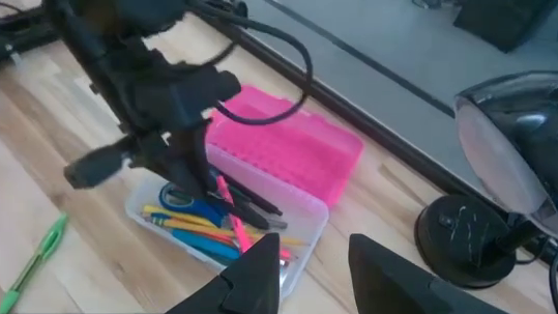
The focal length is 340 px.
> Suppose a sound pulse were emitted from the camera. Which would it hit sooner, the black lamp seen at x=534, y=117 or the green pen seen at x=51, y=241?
the black lamp
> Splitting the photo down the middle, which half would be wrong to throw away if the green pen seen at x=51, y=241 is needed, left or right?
left
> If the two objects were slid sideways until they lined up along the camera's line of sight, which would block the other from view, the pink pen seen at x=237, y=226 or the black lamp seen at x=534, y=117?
the black lamp
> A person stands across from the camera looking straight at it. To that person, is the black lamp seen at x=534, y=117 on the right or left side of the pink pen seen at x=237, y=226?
left
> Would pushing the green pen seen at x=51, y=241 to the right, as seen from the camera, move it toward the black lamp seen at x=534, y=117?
yes
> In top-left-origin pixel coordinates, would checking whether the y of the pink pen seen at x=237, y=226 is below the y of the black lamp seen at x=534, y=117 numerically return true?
no
